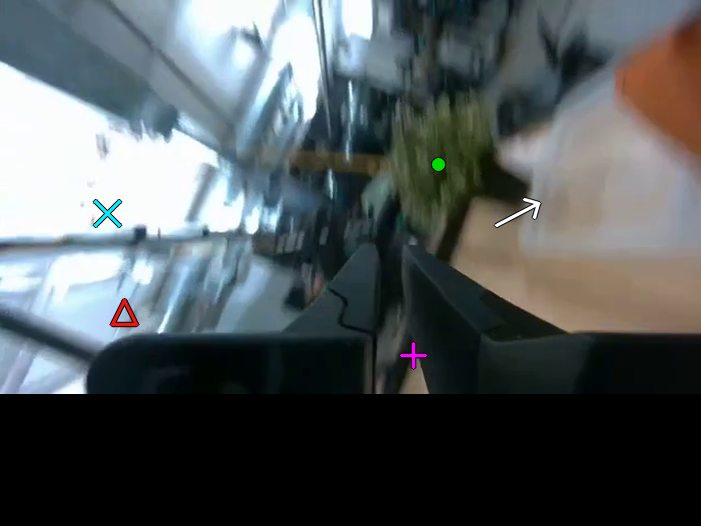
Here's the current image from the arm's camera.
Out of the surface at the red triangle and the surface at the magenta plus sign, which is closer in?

the surface at the magenta plus sign

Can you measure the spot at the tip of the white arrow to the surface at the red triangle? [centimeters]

around 402 cm

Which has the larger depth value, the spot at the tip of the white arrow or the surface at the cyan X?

the surface at the cyan X

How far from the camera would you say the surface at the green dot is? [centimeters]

around 50 cm

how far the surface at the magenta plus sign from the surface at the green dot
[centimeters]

around 44 cm

